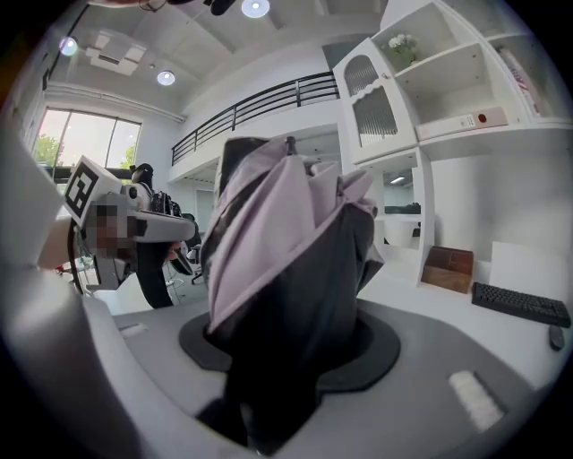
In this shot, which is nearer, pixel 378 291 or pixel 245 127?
pixel 378 291

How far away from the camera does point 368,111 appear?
42.6 cm

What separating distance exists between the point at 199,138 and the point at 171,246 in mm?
4282

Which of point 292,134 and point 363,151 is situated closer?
point 363,151

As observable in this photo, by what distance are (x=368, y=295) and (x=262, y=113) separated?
3.201 meters

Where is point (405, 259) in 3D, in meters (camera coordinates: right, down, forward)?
(0.597, 0.168, 0.555)

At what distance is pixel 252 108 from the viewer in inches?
90.21

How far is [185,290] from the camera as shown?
1.631 metres

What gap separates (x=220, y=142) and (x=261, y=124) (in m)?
1.119

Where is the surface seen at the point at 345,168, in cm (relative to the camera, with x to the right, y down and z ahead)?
(79.2, -81.9, 172.0)

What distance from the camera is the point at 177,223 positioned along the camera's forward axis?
0.421ft

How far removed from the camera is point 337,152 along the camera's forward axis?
2999 millimetres

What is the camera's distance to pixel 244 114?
2.345 meters

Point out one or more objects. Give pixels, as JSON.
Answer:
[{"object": "umbrella", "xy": [286, 261]}]

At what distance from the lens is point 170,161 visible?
3.260m

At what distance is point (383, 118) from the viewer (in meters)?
0.379

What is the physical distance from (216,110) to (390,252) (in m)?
4.446

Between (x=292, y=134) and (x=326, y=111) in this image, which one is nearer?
(x=326, y=111)
